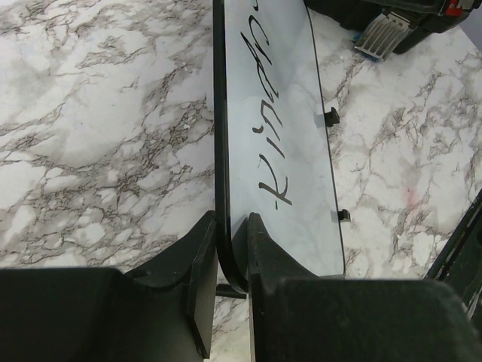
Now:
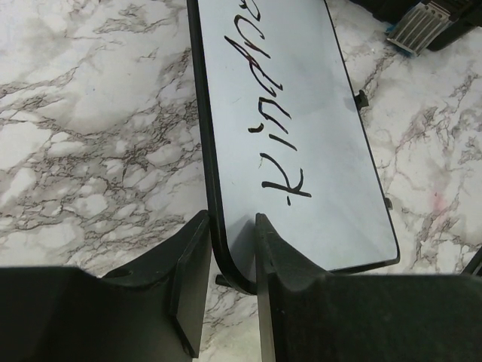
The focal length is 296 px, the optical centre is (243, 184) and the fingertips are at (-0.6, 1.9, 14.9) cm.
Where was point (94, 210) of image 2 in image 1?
[93, 238]
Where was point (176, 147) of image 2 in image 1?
[164, 171]
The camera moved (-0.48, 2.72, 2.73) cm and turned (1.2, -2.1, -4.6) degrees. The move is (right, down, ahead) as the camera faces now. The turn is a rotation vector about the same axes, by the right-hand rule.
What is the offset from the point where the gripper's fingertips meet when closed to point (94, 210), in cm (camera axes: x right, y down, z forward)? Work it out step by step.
Same point in image 1: (93, 238)
Lens distortion: small
Without the rotation = (93, 238) rotated by (-1.2, 2.1, 4.6) degrees = (102, 232)
Disparity in y = 232 - 210 = 22 px
Pixels from centre = 232 - 184 = 48 px
Depth = (focal length · move down - pixels from centre · move ahead) / disparity = (296 · 2.72 - 48 · 2.73) / 22 = (805.12 - 131.04) / 22 = 674.08 / 22 = 30.6 cm
Right of the camera = (x - centre x) · depth / focal length = (94 - 243) · 30.6 / 296 = -15.4 cm
Down from the camera = (y - centre y) · depth / focal length = (210 - 184) · 30.6 / 296 = 2.7 cm
Offset = (right, down, depth) - fingertips = (-15.4, 2.7, 30.6) - (-0.6, 1.9, 14.9) = (-14.8, 0.8, 15.7) cm
Is that point where the fingertips would close? no
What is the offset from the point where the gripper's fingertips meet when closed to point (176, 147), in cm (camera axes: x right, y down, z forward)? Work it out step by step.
Same point in image 1: (164, 171)
Lens distortion: small
Without the rotation = (164, 171) rotated by (-1.2, 2.1, 4.6) degrees = (177, 171)
Disparity in y = 171 - 147 = 24 px
Pixels from centre = 171 - 184 = -13 px
Depth = (focal length · move down - pixels from centre · move ahead) / disparity = (296 · 2.72 - (-13) · 2.73) / 24 = (805.12 - (-35.49)) / 24 = 840.61 / 24 = 35.0 cm
Right of the camera = (x - centre x) · depth / focal length = (176 - 243) · 35.0 / 296 = -7.9 cm
Down from the camera = (y - centre y) · depth / focal length = (147 - 184) · 35.0 / 296 = -4.4 cm
Offset = (right, down, depth) - fingertips = (-7.9, -4.4, 35.0) - (-0.6, 1.9, 14.9) = (-7.3, -6.3, 20.1) cm
Is that point where the fingertips would close? no
